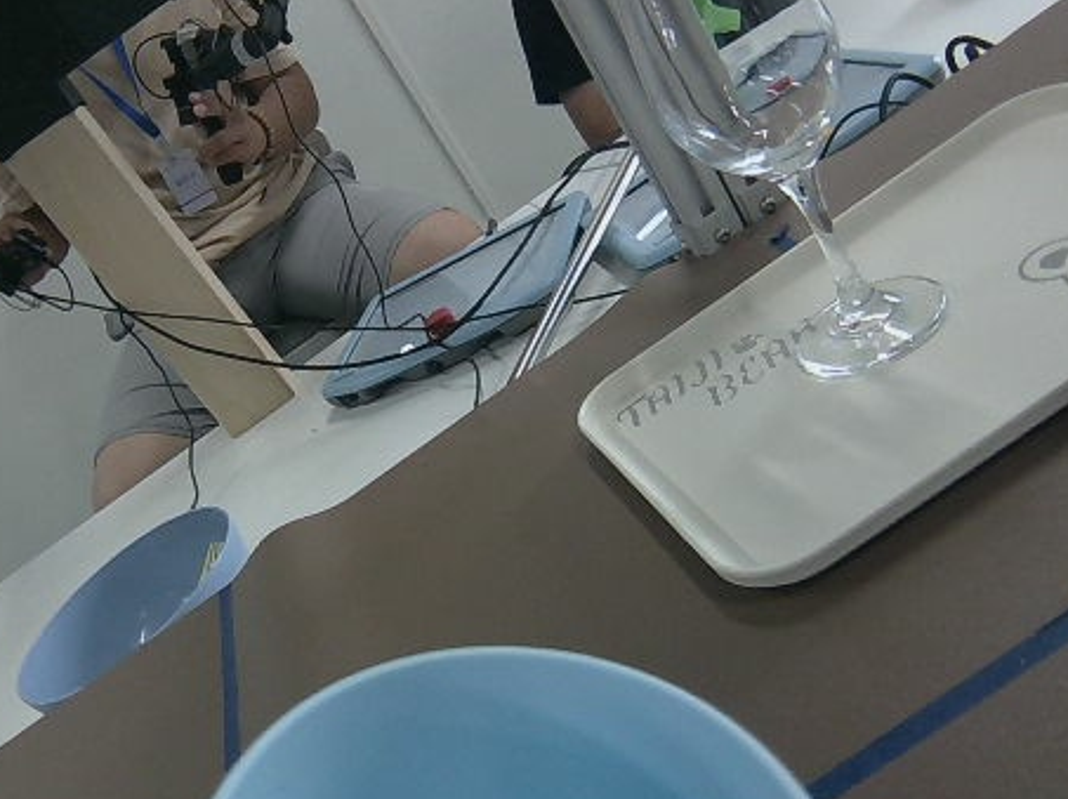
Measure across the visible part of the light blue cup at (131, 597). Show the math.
Real size ~ 19.2 cm
Edges: (19, 678), (232, 526)
Apparent size = sqrt((232 - 19)**2 + (678 - 526)**2) = 262 px
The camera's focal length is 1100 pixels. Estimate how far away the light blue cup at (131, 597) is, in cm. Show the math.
Distance = focal length * real size / apparent size = 1100 * 19.2 / 262 = 80.6 cm
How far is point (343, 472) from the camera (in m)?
1.02
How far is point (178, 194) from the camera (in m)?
1.58
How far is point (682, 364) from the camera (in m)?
0.58
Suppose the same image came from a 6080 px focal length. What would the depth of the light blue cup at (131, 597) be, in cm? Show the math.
Distance = focal length * real size / apparent size = 6080 * 19.2 / 262 = 445.6 cm
